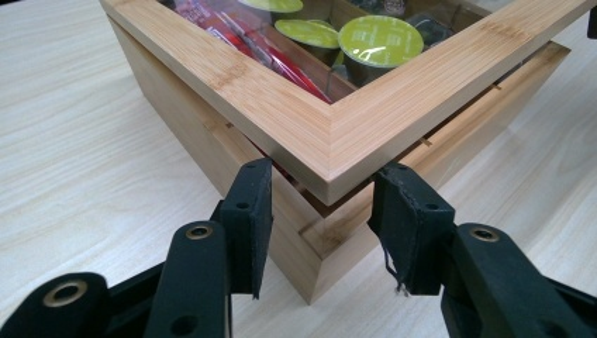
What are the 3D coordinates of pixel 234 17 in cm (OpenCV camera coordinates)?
(-4.3, -10.2, 20.4)

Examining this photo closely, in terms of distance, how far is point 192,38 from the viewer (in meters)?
0.152

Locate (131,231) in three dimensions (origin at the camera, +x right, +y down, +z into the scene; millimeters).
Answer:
(-107, 40, 196)

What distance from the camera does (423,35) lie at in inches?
8.97

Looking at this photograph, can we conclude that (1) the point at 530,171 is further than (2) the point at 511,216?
Yes

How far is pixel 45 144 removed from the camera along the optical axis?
236mm

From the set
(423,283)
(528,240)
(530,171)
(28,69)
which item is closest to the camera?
(423,283)

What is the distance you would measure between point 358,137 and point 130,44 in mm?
188

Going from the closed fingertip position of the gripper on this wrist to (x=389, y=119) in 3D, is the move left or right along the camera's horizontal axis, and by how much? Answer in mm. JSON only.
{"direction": "right", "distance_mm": 19}

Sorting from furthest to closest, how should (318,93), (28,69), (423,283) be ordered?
(28,69), (318,93), (423,283)

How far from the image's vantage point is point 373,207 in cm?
9.9

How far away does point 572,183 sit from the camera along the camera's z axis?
230mm

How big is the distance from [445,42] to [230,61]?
0.097m

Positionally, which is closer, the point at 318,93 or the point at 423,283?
the point at 423,283

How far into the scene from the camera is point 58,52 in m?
0.307

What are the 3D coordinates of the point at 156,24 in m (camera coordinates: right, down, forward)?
(-0.077, -0.079, 0.165)

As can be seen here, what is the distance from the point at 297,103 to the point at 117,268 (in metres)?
0.157

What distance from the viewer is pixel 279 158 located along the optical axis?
97mm

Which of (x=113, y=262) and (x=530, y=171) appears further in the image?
(x=530, y=171)

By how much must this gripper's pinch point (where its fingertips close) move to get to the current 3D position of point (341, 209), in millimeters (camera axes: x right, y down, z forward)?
(7, 8, 3)

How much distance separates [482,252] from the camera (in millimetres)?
61

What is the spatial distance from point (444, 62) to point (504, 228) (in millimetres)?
143

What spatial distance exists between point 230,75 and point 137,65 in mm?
143

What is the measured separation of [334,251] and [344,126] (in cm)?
5.2

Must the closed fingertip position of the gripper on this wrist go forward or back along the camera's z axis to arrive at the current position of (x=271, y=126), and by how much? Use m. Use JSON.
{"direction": "back", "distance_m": 0.018}

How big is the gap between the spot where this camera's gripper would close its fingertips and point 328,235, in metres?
0.019

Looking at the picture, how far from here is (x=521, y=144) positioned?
0.252 m
